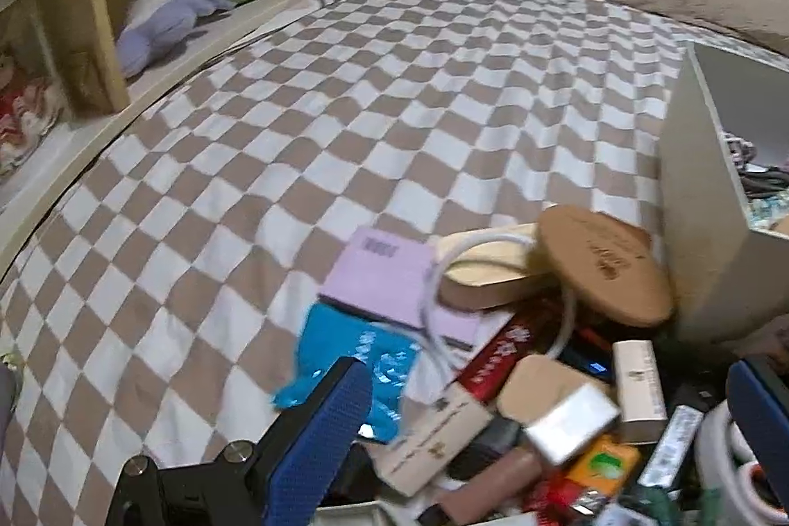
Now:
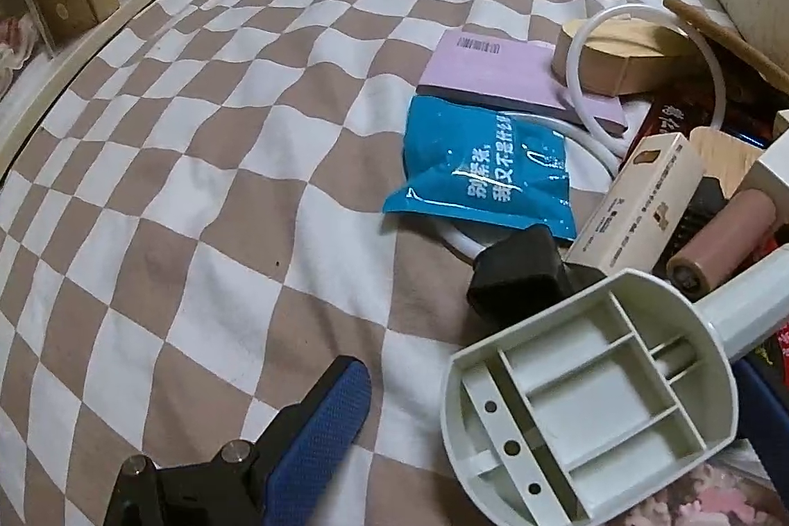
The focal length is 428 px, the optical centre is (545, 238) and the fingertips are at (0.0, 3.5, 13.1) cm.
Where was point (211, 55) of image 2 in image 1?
[191, 202]
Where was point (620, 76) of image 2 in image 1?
[478, 298]
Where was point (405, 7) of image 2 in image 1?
[343, 182]
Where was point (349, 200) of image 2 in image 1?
[260, 378]
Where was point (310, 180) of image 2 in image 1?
[237, 361]
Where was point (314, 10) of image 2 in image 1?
[272, 172]
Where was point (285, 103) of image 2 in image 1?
[231, 284]
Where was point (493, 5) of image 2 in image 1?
[414, 189]
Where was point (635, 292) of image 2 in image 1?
[387, 513]
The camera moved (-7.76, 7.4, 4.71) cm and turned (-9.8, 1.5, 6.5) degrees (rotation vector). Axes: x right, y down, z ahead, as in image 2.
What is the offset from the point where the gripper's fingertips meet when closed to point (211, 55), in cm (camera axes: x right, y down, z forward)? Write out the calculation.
Same point in image 1: (191, 202)
Lens distortion: too large to triangulate
Depth by eye ≈ 18.2 cm
Right of the camera ≈ -20.2 cm
Down from the camera ≈ -11.1 cm
From the fingertips = (right, down, depth) − fingertips = (-20.2, -11.1, 18.2) − (0.0, 3.5, 13.1) = (-20.2, -14.6, 5.1) cm
Between the fingers? no
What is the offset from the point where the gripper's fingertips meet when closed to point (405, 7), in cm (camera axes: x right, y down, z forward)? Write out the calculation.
Same point in image 1: (343, 182)
Lens distortion: too large to triangulate
Depth by eye ≈ 23.4 cm
Right of the camera ≈ -8.9 cm
Down from the camera ≈ -14.7 cm
From the fingertips = (right, down, depth) − fingertips = (-8.9, -14.7, 23.4) − (0.0, 3.5, 13.1) = (-8.9, -18.2, 10.3) cm
Between the fingers? no
